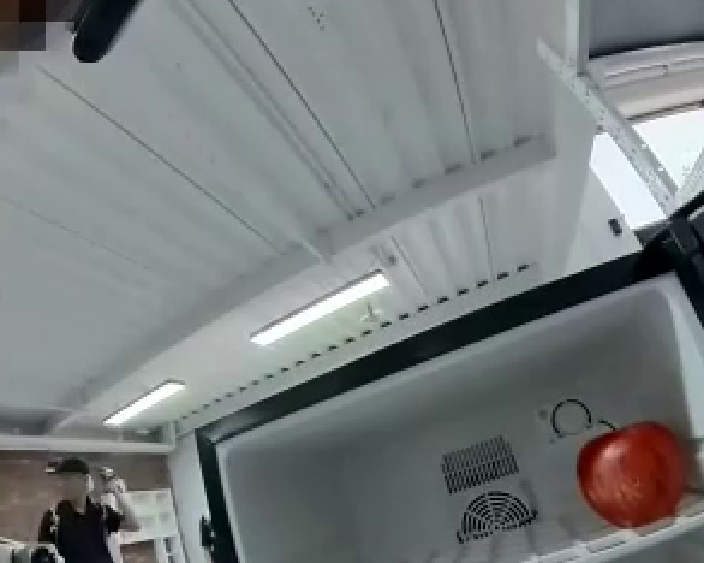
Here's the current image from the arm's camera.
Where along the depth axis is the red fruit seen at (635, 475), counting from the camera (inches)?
It's roughly 6.4 in from the lens.
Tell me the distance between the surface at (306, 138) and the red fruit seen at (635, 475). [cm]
Roughly 197.5 cm in a straight line.
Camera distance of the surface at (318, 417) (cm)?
It's 25.6 cm away.
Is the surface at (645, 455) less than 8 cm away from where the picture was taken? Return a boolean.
false
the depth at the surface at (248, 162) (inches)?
Estimated at 76.1 in.
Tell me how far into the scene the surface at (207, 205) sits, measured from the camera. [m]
Around 2.089 m.
